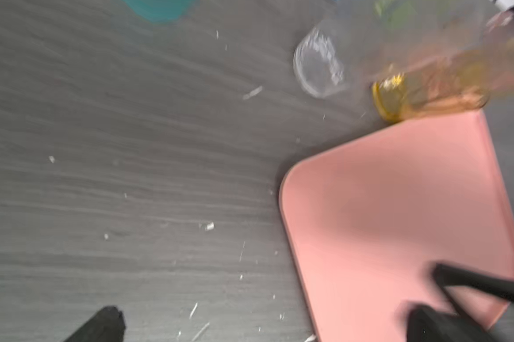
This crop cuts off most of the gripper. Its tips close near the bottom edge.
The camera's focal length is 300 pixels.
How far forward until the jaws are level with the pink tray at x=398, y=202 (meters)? About 0.224 meters, forward only.
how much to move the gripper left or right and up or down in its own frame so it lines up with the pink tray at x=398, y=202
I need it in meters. Go 0.161 meters right and 0.115 meters down.
